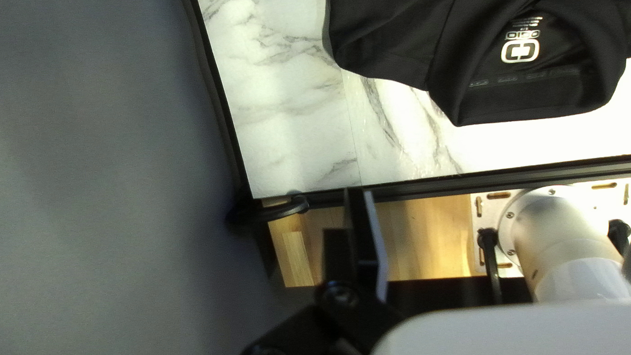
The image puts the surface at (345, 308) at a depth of 9.7 cm.
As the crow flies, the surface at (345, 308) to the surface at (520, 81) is 50.3 cm.
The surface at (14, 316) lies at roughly 31.3 cm from the camera.
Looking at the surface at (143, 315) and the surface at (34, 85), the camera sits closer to the surface at (34, 85).
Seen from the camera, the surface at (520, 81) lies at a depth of 52.9 cm.
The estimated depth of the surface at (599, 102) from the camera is 51.7 cm.
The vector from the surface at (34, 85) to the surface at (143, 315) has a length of 23.1 cm.
